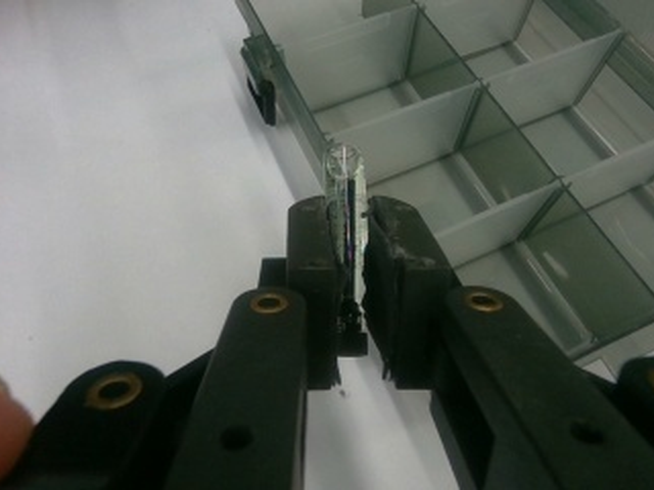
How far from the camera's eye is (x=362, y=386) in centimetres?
16.0

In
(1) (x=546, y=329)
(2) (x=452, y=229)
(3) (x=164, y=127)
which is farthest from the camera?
(3) (x=164, y=127)

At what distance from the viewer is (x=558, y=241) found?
159 millimetres

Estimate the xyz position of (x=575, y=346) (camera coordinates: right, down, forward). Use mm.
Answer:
(89, 36, 161)

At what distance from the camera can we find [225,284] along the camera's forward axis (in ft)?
0.582

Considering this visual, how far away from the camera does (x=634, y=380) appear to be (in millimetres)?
61

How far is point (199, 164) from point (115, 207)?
0.041 metres

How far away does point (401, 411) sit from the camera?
0.511 ft

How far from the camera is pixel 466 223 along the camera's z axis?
0.459 feet

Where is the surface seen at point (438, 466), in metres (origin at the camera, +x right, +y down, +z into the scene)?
(0.037, 0.074, 0.149)

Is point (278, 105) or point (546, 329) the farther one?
point (278, 105)

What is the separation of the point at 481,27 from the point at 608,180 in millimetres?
97

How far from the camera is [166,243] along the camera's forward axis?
18.6 centimetres

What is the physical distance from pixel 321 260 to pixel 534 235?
12.1cm

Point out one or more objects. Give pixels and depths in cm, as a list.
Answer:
- small shiny cylinder [346, 184]: 9.4 cm

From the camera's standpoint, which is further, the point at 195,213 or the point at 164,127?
the point at 164,127

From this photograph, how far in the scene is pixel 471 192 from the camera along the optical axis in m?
0.193

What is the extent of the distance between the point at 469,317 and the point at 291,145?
15.3 cm
